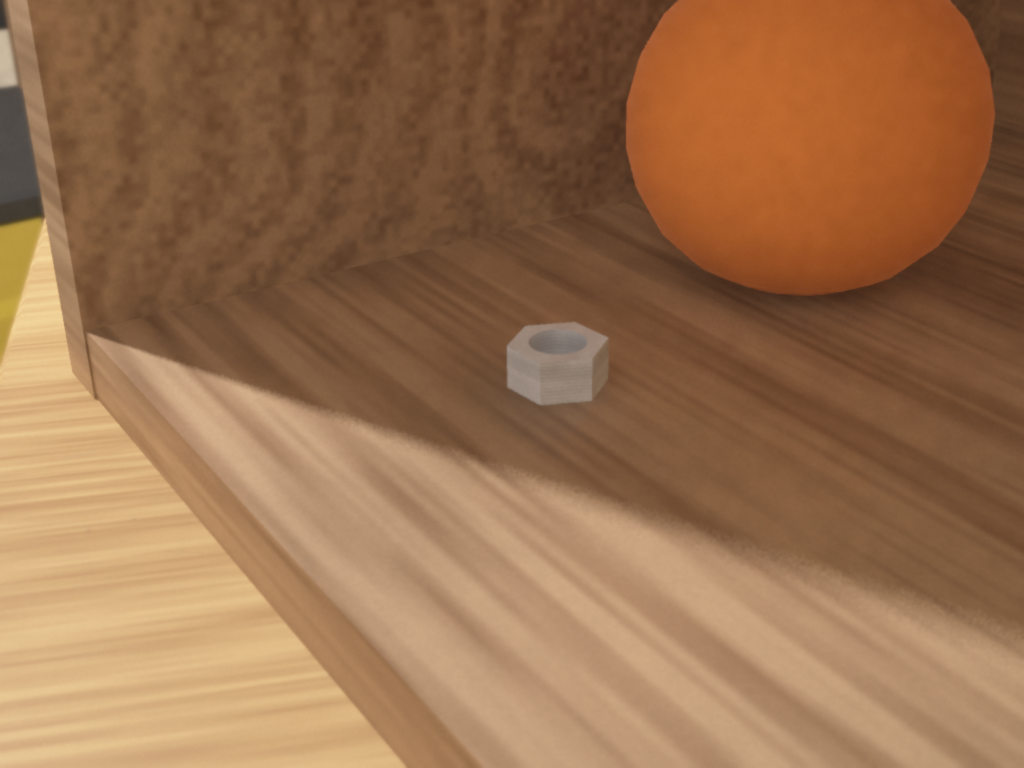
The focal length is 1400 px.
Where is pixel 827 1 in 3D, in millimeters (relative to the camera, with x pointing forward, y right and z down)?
(252, 57, -69)

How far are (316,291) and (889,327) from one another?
0.117 meters

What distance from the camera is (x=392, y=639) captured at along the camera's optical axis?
0.611 ft

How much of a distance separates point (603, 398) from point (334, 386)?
1.93 inches

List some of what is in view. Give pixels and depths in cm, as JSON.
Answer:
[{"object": "nut", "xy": [557, 372], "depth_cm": 24.3}]

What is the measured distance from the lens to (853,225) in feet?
0.840

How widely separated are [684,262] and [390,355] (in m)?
0.076

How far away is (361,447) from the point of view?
0.767 ft

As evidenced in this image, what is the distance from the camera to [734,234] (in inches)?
10.34

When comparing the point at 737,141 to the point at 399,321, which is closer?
the point at 737,141

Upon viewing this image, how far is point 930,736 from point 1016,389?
0.099 metres

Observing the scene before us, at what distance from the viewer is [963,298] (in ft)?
0.937

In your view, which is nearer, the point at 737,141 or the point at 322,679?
the point at 322,679

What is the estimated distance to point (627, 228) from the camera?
0.326 m

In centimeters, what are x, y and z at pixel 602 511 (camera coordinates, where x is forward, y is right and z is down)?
(21.4, 1.4, 2.0)

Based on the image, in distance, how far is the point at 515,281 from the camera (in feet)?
0.979

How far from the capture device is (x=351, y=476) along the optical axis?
22.5 cm

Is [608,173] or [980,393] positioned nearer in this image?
[980,393]
